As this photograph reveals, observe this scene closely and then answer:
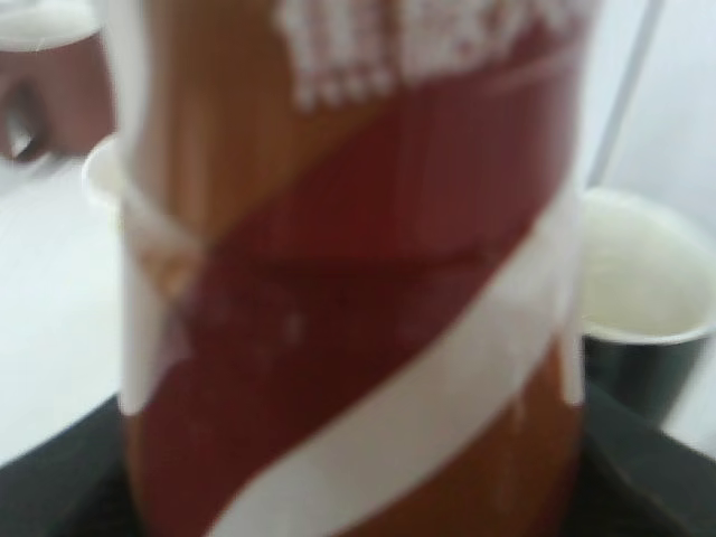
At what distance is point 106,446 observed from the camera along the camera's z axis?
7.4 cm

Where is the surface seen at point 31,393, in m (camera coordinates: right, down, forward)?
(-0.189, 0.083, 0.318)

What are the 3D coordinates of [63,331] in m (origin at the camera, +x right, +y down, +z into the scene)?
(-0.185, 0.052, 0.344)

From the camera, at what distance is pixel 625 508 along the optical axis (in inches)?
2.37

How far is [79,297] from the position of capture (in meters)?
0.360

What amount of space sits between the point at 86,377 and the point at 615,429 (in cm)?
31.4

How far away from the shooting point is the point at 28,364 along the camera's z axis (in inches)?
13.04

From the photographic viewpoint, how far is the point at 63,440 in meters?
0.076

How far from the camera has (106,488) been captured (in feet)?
0.212

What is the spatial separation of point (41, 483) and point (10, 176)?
467 millimetres

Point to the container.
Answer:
(358, 281)

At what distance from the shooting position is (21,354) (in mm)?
337

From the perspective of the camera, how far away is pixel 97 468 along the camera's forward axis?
0.225ft
